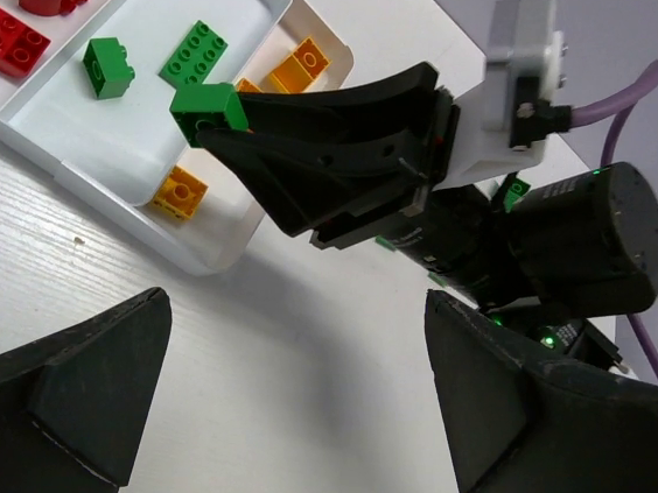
Let me know the depth of pixel <466, 101>. Answer in cm. Leave out the unit.

22.5

What's the camera's distance to pixel <249, 201>? Answer in cm. Leave out the unit.

40.7

Find the real distance, not the image one, between pixel <187, 180> and pixel <466, 101>. Answer in cm. Leave out the unit.

22.1

How much farther into the scene does pixel <57, 153> lie than pixel <547, 382>? Answer in cm. Leave out the unit.

24.0

